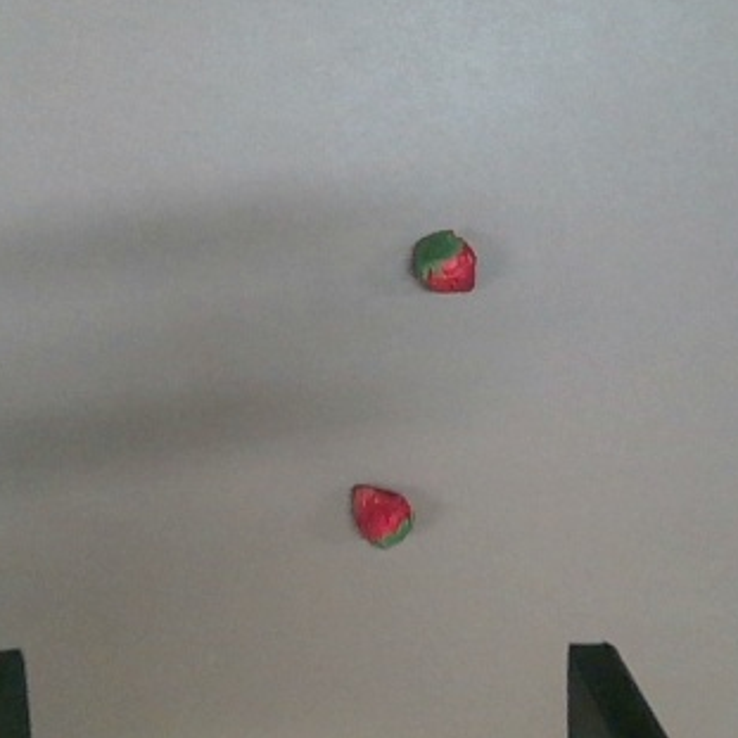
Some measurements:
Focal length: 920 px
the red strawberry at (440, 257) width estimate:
3.3cm
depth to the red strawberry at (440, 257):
49.0cm
